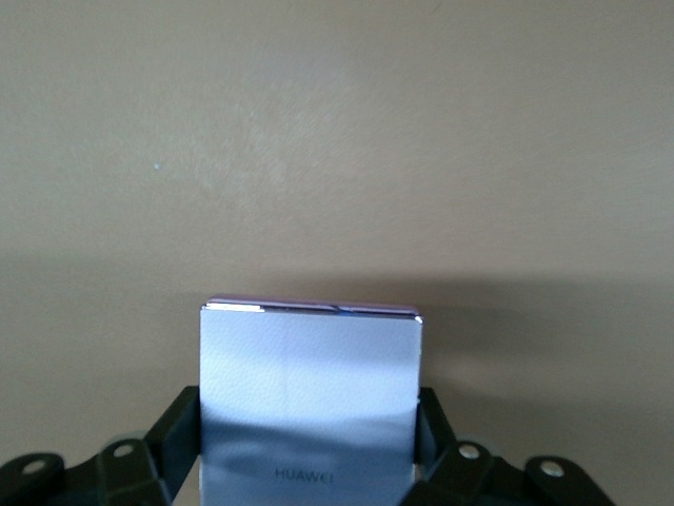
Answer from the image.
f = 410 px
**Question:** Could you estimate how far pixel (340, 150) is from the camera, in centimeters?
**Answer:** Estimated at 16.8 centimeters.

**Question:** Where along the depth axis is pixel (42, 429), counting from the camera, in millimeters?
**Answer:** 184 millimeters or so.

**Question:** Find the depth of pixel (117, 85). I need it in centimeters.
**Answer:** It's roughly 17.3 centimeters from the lens.

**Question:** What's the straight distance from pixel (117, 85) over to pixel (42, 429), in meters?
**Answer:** It comes to 0.158 meters.

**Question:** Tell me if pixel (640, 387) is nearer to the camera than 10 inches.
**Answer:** yes

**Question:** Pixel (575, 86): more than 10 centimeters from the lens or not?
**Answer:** yes

